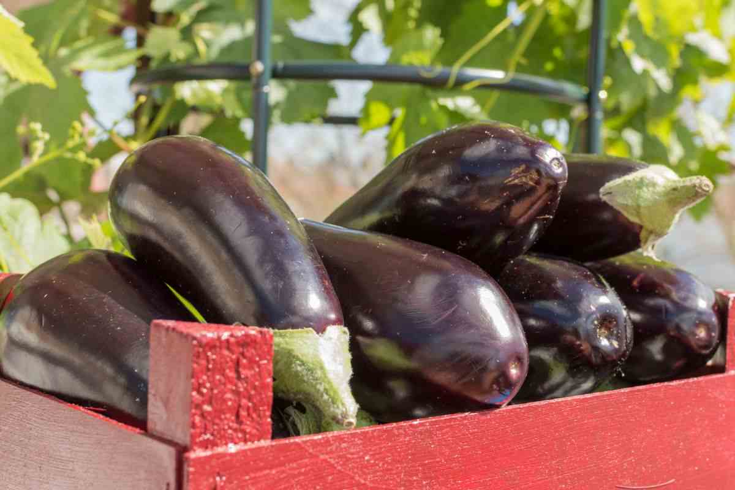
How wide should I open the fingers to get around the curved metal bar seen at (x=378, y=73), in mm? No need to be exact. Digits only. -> 13
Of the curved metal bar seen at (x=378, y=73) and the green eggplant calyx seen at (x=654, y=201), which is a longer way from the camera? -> curved metal bar
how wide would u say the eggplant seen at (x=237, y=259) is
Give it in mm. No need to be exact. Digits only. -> 76
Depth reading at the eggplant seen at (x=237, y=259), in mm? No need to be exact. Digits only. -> 758
